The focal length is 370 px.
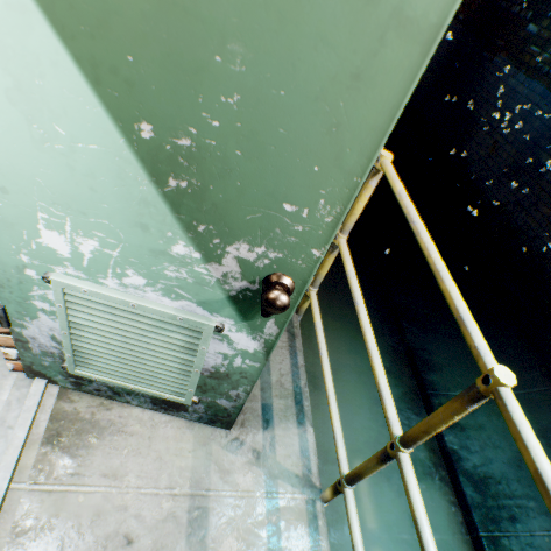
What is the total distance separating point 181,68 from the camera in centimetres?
83

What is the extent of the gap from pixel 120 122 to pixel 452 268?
512 centimetres

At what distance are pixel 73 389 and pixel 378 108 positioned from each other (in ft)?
6.09

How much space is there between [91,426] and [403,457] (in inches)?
56.7

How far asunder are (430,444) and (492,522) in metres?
0.73

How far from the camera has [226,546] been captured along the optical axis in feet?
5.10

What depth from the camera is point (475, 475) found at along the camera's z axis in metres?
3.20

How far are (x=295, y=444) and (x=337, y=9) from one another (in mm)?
1907

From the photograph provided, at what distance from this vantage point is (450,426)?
138 inches

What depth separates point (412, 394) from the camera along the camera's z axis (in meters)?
3.82

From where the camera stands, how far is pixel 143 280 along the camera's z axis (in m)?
1.25

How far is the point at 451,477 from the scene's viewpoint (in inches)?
127

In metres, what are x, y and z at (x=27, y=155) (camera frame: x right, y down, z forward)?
(-0.66, -0.31, 1.00)

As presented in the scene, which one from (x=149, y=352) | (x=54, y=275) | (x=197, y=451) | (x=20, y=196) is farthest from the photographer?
(x=197, y=451)

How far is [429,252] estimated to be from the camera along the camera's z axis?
1.43 meters

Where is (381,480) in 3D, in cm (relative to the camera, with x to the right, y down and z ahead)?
(89, 174, 304)

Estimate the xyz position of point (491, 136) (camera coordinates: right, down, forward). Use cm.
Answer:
(311, -197, 575)

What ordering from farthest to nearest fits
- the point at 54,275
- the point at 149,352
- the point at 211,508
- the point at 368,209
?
1. the point at 368,209
2. the point at 211,508
3. the point at 149,352
4. the point at 54,275

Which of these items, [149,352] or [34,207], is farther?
[149,352]

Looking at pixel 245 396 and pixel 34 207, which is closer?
pixel 34 207

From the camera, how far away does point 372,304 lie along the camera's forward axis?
4.65 meters

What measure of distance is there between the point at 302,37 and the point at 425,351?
3.96m

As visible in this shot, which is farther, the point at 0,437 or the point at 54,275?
the point at 0,437
